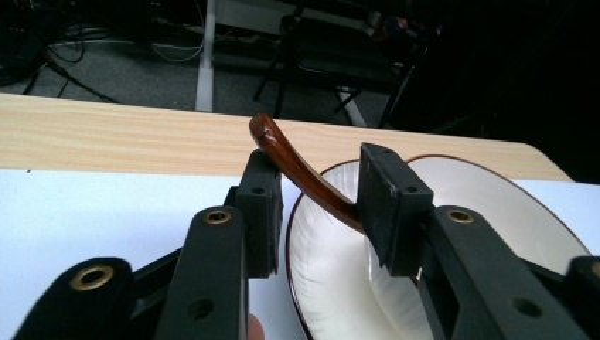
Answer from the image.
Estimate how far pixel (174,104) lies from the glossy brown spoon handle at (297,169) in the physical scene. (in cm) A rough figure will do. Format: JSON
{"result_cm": 131}
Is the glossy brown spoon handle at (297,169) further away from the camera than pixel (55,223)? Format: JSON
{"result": false}
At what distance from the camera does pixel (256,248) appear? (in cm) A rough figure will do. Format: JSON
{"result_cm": 8}
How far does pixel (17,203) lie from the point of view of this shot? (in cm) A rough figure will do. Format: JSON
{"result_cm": 17}
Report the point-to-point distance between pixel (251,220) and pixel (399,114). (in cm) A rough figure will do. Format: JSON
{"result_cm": 151}
